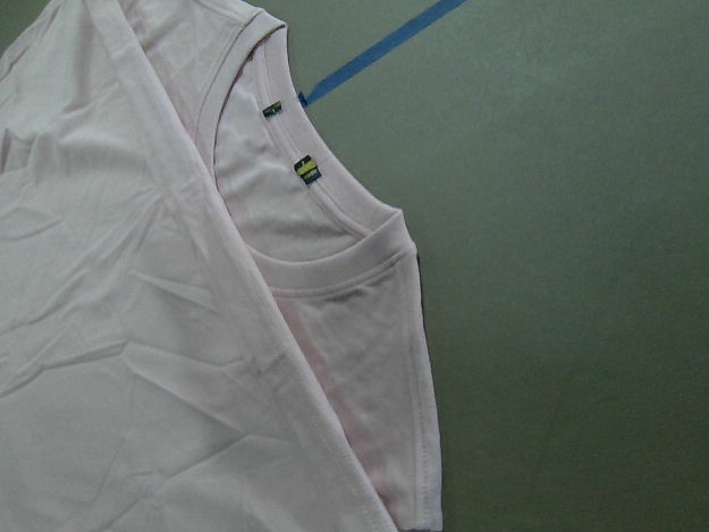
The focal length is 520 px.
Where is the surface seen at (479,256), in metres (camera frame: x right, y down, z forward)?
(0.062, -0.005, 0.259)

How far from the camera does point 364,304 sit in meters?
0.277

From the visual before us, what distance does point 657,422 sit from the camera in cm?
21.8

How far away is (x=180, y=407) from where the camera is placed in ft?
1.011

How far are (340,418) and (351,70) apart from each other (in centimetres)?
19.7

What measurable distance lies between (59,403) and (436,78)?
313 millimetres

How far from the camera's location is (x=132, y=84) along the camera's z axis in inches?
14.92

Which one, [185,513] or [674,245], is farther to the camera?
[185,513]

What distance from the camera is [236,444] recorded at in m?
0.290

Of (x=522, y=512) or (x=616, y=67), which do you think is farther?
(x=616, y=67)

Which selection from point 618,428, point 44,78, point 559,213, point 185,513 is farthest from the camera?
point 44,78

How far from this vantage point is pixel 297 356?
0.285 m

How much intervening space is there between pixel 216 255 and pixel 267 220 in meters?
0.039

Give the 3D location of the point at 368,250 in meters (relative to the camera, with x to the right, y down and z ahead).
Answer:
(0.007, -0.009, 0.282)

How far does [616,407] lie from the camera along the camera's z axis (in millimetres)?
225

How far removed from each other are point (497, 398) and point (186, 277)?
19.7cm

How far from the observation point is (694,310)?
0.726 ft

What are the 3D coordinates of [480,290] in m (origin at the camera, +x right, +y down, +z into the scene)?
(0.061, 0.012, 0.256)

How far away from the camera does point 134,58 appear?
1.257ft

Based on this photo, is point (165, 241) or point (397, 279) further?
point (165, 241)

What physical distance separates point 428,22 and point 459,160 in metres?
0.087

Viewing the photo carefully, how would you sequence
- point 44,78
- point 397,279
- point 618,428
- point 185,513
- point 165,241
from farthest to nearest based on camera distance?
point 44,78 > point 165,241 > point 185,513 > point 397,279 > point 618,428

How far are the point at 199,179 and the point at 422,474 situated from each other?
0.221 metres
